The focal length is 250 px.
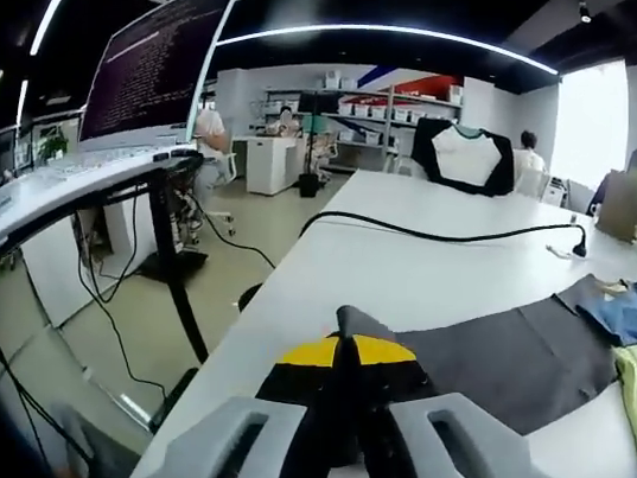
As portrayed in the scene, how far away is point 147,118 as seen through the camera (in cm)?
22.2

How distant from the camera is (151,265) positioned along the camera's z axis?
1496mm

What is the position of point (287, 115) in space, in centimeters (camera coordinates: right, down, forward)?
(-58.6, -212.8, 394.9)

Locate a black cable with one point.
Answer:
[451, 239]

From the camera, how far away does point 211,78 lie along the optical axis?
5157 mm

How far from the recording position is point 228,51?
427.9 centimetres

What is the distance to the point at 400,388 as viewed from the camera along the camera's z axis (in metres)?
0.07

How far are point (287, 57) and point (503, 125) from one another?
4.93 metres

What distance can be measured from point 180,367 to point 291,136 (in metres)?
3.58

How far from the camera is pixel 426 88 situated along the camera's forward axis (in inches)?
160.89

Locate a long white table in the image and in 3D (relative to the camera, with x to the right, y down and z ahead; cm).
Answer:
(424, 271), at (11.8, 3.7, 26.1)

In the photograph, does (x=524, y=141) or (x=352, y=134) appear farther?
(x=352, y=134)

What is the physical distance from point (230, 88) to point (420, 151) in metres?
6.07

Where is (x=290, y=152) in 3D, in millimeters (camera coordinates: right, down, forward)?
(-443, -1274, 3532)

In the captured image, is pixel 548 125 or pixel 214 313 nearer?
pixel 214 313

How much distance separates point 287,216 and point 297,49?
417.6 centimetres

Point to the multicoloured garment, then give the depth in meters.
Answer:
[542, 352], 0.125 meters

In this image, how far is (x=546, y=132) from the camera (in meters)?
2.58

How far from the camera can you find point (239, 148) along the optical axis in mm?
3220

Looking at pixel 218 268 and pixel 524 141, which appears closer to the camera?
pixel 218 268
